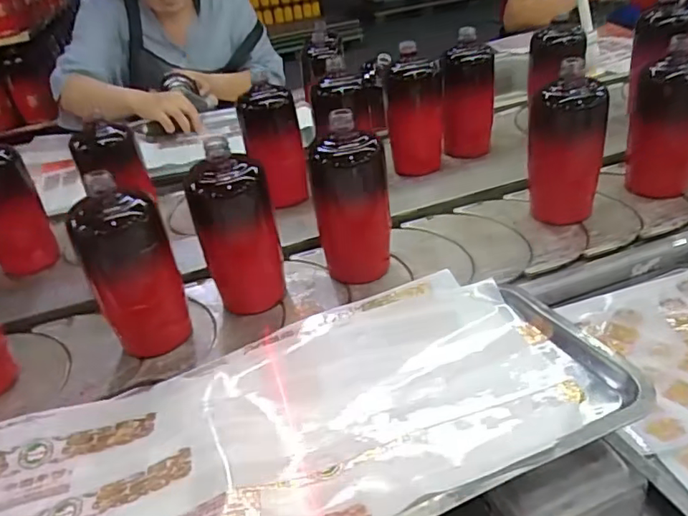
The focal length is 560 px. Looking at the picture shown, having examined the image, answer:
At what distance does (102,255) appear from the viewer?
518mm

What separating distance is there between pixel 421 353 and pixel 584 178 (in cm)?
33.6

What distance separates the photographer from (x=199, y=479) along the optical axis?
0.391m

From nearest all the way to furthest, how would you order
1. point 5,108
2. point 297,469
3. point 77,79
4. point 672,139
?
point 297,469 < point 672,139 < point 77,79 < point 5,108

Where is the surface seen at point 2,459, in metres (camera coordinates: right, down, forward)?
(-0.273, 0.161, 0.445)

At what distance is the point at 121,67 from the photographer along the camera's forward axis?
1227 millimetres

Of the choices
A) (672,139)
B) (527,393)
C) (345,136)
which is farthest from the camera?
(672,139)

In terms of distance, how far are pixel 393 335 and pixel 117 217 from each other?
0.276 metres

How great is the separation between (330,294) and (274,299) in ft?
0.207

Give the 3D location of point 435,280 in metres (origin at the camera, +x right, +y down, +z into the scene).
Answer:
(0.091, 0.022, 0.552)

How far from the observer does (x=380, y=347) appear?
500mm

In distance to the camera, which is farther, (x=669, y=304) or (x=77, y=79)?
(x=77, y=79)

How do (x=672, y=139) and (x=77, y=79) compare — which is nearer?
(x=672, y=139)

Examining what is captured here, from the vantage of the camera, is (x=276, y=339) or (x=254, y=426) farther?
(x=276, y=339)

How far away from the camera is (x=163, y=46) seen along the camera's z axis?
1.244m

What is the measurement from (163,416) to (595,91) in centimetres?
56.0

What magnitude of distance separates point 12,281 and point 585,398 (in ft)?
2.266

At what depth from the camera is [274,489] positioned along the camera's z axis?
0.382m

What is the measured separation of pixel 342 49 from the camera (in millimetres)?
1105

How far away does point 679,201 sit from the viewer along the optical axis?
28.10 inches

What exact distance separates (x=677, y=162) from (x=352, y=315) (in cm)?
48.5

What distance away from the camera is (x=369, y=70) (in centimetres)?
95.4

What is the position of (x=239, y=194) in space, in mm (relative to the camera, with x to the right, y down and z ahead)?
(-103, -62, 548)
